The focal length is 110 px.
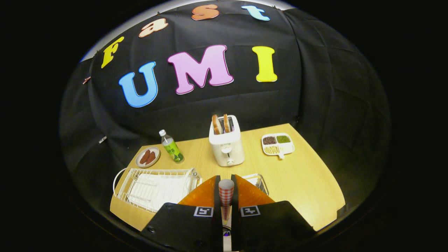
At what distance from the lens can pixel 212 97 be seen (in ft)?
2.15

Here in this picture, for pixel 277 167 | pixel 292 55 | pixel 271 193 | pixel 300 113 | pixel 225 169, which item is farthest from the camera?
pixel 300 113

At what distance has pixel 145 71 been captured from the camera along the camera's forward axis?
0.47 metres

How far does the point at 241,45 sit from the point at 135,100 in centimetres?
78.6

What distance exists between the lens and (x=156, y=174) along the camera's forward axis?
18.37 inches

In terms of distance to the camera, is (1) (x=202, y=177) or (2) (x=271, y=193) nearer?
(2) (x=271, y=193)

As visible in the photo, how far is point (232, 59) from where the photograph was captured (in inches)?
21.48

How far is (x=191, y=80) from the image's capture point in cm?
57.6

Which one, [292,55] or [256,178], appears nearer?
[256,178]

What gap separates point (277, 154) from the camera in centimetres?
46.3

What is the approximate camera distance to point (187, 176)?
0.33 metres

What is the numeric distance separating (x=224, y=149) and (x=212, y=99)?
39.8 cm

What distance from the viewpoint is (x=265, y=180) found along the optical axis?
0.37 meters

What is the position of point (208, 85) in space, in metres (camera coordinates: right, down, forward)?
(-0.108, -0.298, 0.614)

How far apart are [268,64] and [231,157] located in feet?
2.23

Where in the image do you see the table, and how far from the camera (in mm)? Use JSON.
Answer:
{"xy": [307, 182], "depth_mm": 301}

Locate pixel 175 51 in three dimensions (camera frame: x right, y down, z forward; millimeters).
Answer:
(-296, -530, 451)

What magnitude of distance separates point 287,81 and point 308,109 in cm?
31.2
